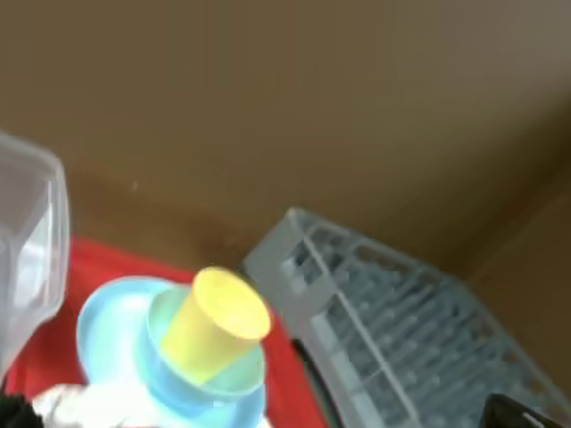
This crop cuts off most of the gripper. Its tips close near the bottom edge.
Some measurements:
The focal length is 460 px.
the red tray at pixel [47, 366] ahead of fingertips along the tool axis: 19.5 cm
the red tray side relative to gripper (left/right): left
